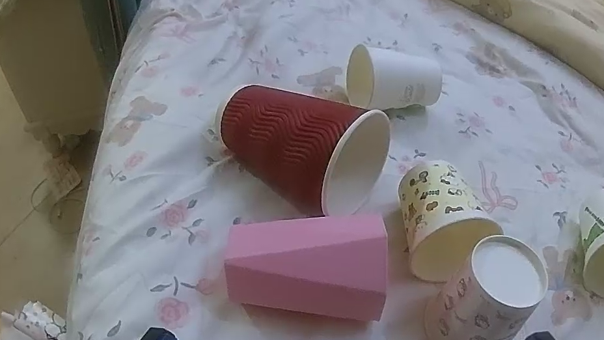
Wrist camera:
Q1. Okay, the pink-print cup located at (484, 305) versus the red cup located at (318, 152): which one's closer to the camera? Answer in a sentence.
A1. The closer one is the pink-print cup.

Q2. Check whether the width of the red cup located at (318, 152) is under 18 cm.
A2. Yes

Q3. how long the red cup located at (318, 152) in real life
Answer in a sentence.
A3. It measures roughly 13.5 cm.

